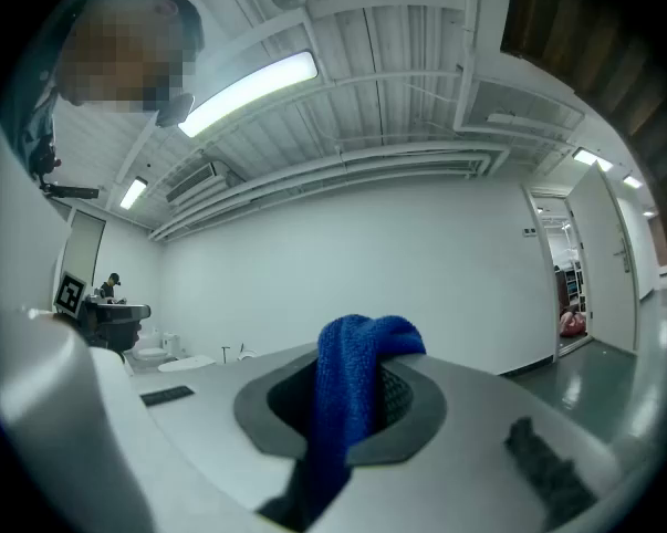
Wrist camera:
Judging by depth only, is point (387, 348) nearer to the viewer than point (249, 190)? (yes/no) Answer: yes
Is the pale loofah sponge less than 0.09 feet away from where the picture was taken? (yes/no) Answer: pale loofah sponge not visible
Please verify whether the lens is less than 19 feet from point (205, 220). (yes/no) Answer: yes
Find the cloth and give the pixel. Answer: (357, 393)
